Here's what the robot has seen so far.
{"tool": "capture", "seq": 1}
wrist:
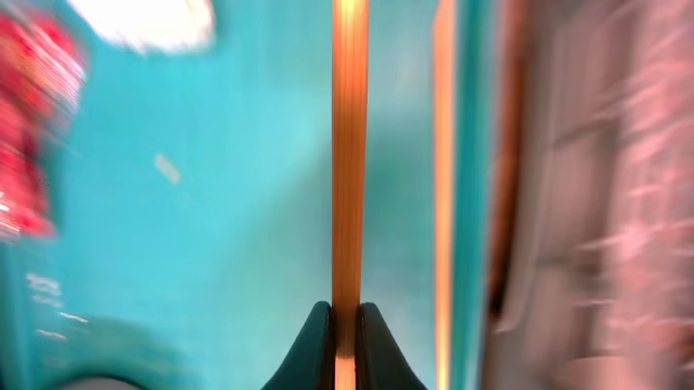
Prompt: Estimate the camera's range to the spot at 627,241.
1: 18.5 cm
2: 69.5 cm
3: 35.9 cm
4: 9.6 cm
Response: 1

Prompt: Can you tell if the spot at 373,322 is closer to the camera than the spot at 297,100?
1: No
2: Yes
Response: 2

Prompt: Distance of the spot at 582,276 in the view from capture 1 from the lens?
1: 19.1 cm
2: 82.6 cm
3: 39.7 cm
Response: 1

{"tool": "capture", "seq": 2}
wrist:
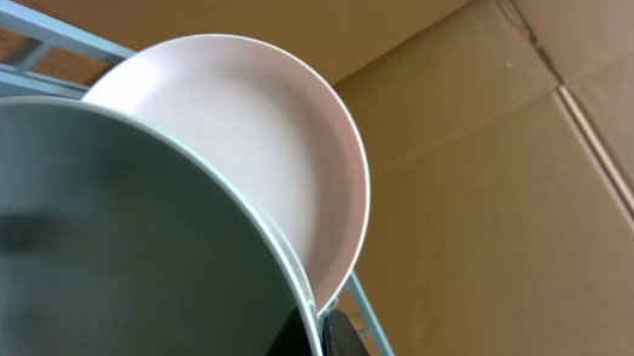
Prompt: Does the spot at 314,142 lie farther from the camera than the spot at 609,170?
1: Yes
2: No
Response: 2

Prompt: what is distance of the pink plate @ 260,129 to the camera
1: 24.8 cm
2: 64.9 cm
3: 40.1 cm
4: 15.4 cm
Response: 1

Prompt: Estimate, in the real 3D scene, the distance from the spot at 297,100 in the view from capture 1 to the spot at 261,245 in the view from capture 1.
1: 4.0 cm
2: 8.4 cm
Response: 2

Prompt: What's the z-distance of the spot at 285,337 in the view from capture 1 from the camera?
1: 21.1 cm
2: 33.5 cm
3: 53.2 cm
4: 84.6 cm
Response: 1

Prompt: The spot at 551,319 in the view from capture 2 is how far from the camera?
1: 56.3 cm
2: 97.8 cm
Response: 1

